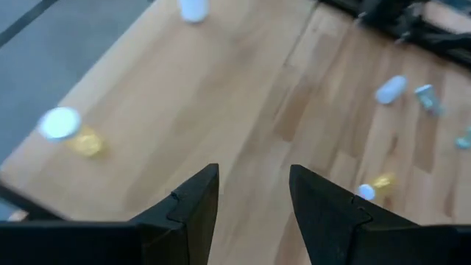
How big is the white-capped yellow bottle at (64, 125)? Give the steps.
Physical span ~ 6.0 cm
Opposite edges: (43, 116), (103, 143)
Span in the image = sqrt((103 - 43)**2 + (143 - 116)**2) = 66 px
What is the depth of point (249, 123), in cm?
26.8
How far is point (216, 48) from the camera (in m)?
0.301
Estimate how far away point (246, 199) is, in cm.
38.0
